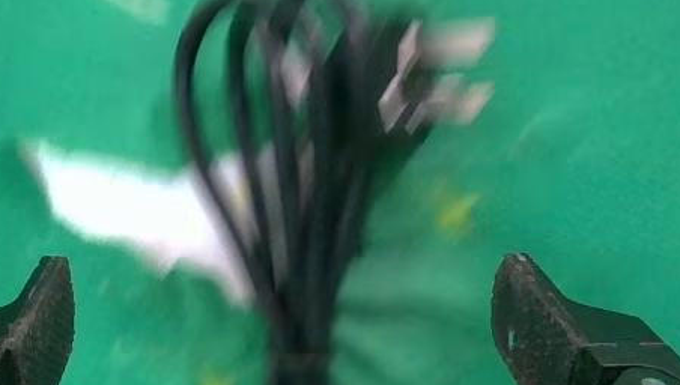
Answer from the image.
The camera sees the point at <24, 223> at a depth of 241 mm.
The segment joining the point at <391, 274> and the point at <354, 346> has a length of 29 mm.
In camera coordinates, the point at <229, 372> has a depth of 234 mm.
